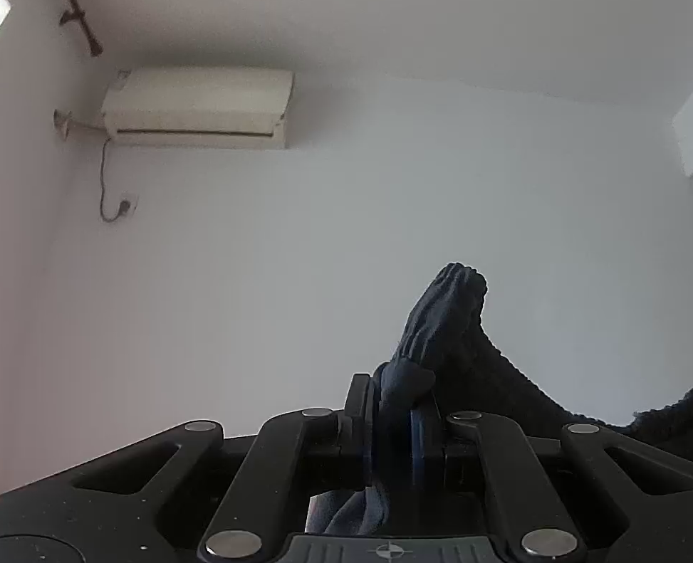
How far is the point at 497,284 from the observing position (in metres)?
1.761

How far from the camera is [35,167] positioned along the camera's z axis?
5.482 ft

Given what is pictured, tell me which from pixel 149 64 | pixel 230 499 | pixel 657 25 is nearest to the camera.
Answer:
pixel 230 499

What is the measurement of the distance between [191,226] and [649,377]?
1.706m

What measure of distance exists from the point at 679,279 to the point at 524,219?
2.131 feet

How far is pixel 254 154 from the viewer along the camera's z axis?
6.494ft

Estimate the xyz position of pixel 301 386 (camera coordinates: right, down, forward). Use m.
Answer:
(-0.144, 0.331, 1.658)

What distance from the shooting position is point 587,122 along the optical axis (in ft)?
6.545

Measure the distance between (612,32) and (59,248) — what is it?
225.1 centimetres

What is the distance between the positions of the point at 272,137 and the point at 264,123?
79 mm

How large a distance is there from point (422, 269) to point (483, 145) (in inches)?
22.76

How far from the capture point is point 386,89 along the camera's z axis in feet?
6.819

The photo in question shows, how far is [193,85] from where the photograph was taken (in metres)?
1.881

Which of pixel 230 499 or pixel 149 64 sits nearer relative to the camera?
pixel 230 499

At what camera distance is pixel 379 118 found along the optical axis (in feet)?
6.644

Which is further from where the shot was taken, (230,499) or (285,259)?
(285,259)

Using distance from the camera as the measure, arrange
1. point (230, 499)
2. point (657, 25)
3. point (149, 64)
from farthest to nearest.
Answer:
point (149, 64) > point (657, 25) > point (230, 499)

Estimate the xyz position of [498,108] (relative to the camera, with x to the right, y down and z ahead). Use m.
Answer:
(0.610, -0.705, 2.027)

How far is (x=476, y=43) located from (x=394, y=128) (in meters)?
0.466

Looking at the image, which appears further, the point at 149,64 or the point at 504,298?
the point at 149,64

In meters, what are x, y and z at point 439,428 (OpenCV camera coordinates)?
(0.019, 0.031, 0.106)

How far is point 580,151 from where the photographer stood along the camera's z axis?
194.3cm

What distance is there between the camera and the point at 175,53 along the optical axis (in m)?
1.981
